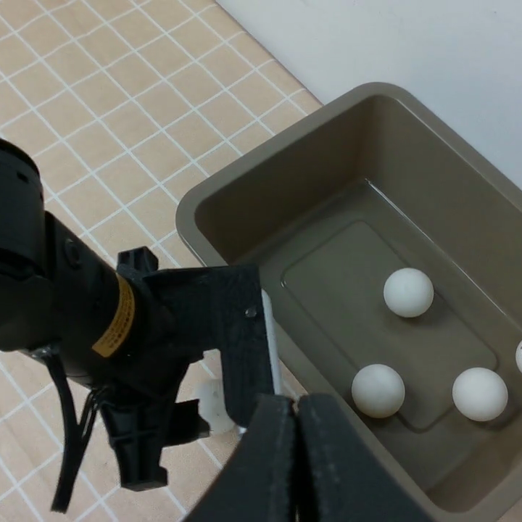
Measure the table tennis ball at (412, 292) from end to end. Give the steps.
Physical span ~ 4.0 cm
Endpoints: (383, 292), (433, 292)
Apparent span = 433 - 383 = 50 px
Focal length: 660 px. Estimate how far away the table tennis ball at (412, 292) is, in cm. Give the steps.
Distance from the camera = focal length * physical span / apparent span = 660 * 4.0 / 50 = 52.8 cm
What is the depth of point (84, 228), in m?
0.57
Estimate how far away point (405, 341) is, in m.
0.54
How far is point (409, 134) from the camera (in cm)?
54.5
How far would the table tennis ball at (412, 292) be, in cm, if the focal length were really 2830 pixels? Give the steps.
Distance from the camera = focal length * physical span / apparent span = 2830 * 4.0 / 50 = 226.4 cm
